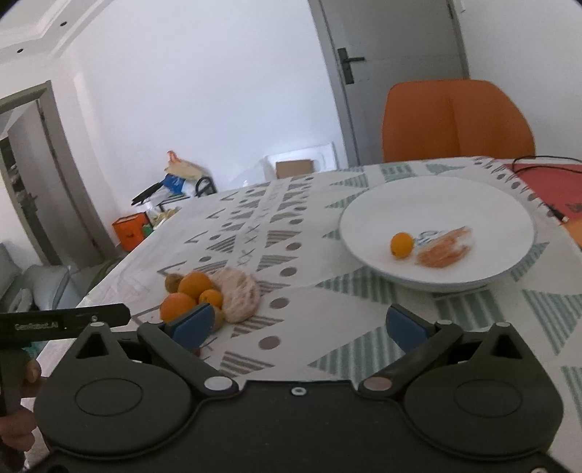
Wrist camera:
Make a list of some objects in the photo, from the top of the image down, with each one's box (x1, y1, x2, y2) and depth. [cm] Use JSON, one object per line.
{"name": "gray door", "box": [321, 0, 464, 165], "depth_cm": 124.9}
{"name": "orange chair", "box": [383, 80, 535, 162], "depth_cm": 64.1}
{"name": "plastic bag", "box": [228, 158, 276, 189], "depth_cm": 167.3}
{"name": "brown cardboard box", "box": [276, 160, 314, 179], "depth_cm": 176.1}
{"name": "white plate", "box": [340, 176, 535, 292], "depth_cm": 21.8}
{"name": "orange box", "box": [112, 213, 150, 252], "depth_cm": 218.8}
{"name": "plastic wrapped snack", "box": [416, 227, 474, 269], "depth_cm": 22.2}
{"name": "orange fruit", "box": [390, 232, 415, 259], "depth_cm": 24.2}
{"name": "orange fruit", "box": [178, 271, 214, 301], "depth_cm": 26.9}
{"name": "orange fruit", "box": [199, 289, 223, 309], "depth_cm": 25.7}
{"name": "orange fruit", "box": [160, 293, 197, 323], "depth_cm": 23.6}

